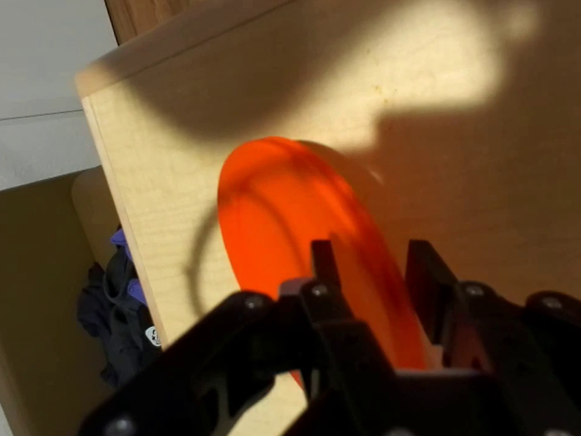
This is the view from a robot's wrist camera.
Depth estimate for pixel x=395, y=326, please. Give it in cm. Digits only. 16.5
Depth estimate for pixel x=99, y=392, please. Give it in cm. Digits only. 100.4
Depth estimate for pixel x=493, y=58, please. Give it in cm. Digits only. 18.3
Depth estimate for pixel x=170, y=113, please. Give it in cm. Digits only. 29.3
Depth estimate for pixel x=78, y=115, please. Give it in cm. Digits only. 115.2
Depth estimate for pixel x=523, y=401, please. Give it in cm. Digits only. 7.7
